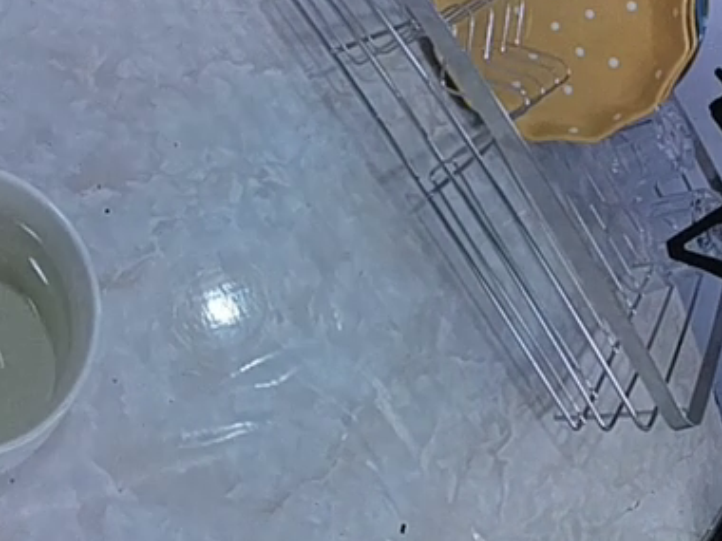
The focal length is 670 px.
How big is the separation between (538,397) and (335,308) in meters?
0.180

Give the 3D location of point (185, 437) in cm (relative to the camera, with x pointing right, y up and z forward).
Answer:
(-8.0, -7.5, 29.2)

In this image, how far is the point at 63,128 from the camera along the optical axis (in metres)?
0.301

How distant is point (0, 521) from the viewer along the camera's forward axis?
0.746 ft

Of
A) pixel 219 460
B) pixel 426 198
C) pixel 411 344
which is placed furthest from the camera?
pixel 426 198

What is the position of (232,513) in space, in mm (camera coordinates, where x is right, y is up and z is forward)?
(-60, -111, 293)

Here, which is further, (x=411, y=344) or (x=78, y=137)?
(x=411, y=344)

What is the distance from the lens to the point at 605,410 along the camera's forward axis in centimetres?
51.2

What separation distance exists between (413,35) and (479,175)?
0.125 m

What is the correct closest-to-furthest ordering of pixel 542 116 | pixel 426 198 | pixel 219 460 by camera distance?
1. pixel 219 460
2. pixel 426 198
3. pixel 542 116

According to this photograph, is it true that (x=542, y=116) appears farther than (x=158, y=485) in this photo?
Yes

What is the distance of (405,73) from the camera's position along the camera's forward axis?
48.7cm

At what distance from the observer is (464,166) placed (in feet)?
1.595

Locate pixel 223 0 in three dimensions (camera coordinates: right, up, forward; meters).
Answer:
(-0.088, 0.169, 0.394)

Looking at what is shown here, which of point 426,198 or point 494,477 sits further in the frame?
point 426,198

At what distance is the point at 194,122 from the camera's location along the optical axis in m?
0.353

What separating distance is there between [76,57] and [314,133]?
0.497 feet

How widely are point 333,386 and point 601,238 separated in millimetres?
342

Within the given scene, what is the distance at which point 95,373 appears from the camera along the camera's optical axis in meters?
0.275

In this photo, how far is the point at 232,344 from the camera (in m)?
0.324

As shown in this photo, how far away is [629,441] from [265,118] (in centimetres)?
39.2

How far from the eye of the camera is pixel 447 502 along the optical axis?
1.235 ft

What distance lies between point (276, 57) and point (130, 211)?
0.502 ft
